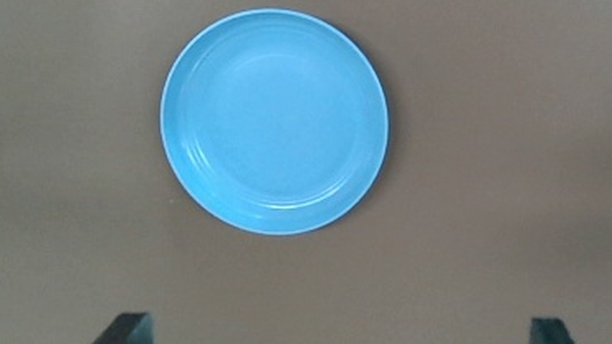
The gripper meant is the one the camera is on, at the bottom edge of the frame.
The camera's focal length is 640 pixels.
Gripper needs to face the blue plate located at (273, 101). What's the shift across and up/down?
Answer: Left by 89 millimetres, then up by 11 millimetres.
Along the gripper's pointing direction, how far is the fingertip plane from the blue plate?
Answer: 413 millimetres.
